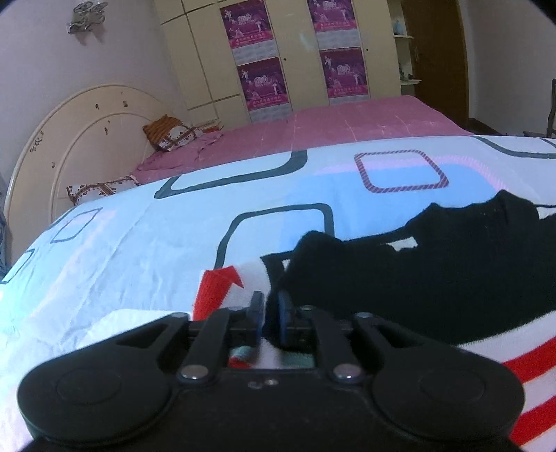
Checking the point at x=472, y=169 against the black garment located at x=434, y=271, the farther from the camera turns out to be the point at x=472, y=169.
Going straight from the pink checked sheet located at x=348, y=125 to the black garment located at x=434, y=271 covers 119.3 cm.
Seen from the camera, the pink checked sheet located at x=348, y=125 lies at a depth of 116.9 cm.
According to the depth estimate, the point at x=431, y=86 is 218.6 cm from the camera.
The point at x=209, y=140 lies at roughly 170.5 cm from the camera.
